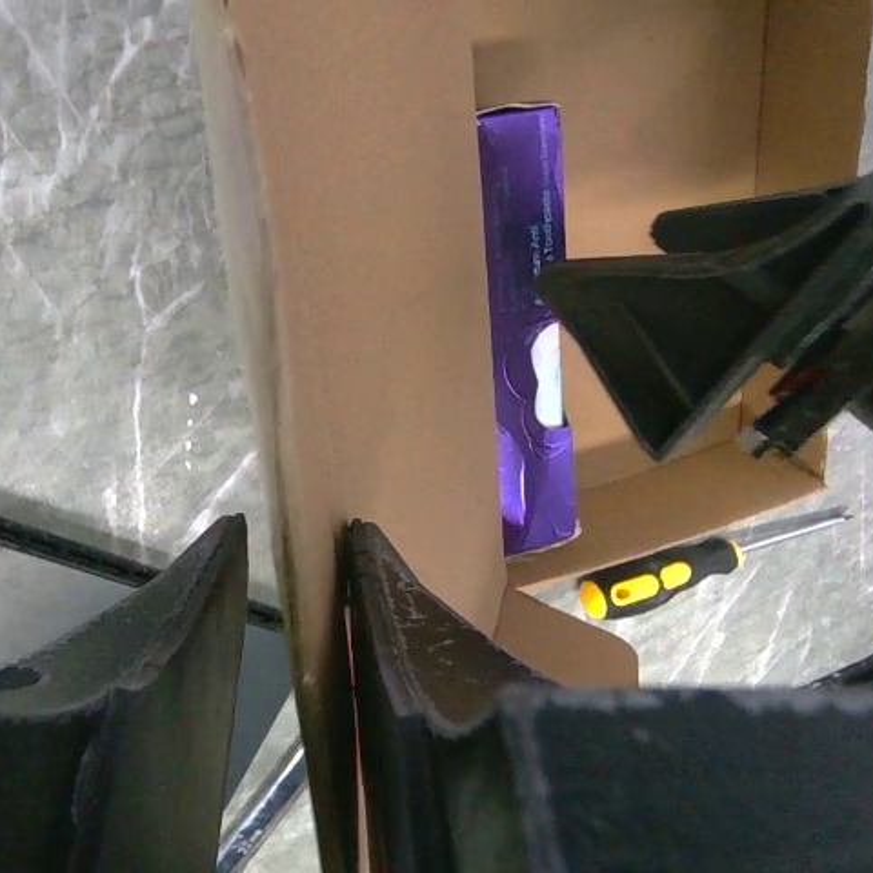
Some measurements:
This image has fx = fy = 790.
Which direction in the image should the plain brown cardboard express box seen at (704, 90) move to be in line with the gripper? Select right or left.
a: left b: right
a
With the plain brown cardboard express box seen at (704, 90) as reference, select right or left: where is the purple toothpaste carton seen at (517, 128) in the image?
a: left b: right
a
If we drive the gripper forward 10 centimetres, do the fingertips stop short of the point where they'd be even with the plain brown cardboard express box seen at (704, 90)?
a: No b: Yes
b
